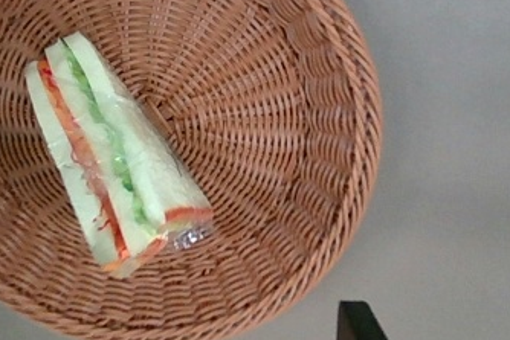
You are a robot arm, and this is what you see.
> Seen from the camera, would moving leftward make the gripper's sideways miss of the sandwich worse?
no
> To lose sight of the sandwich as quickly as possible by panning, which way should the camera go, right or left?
right
